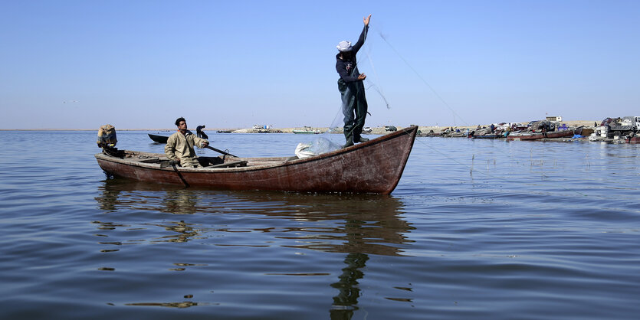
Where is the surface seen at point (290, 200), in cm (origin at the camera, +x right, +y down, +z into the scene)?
(-57, 78, 912)

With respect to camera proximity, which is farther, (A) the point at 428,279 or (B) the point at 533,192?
(B) the point at 533,192

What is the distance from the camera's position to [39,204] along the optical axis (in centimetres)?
884

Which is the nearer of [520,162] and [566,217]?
[566,217]

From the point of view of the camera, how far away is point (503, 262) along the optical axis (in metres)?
4.53

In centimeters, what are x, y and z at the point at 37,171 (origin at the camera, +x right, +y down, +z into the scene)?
(-957, 38, 1591)

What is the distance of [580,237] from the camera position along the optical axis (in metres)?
5.63

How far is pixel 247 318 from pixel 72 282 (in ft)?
5.95

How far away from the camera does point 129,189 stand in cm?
1145

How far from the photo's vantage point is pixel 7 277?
419 cm

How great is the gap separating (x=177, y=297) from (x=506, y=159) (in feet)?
65.0

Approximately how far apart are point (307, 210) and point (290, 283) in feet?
12.9

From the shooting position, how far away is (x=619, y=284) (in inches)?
151

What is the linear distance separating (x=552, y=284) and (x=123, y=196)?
347 inches

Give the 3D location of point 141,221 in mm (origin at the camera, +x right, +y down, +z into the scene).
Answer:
(-2676, 925, 7043)

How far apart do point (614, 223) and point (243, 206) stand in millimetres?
5814

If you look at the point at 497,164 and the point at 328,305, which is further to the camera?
the point at 497,164

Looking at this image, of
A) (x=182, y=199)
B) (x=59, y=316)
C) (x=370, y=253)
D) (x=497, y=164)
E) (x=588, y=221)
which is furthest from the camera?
(x=497, y=164)

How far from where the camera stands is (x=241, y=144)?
51.4 metres

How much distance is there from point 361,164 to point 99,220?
15.0 ft

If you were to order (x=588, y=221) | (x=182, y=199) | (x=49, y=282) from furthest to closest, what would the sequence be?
1. (x=182, y=199)
2. (x=588, y=221)
3. (x=49, y=282)

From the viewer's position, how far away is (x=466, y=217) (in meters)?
7.14

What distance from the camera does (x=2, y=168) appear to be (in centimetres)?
1692
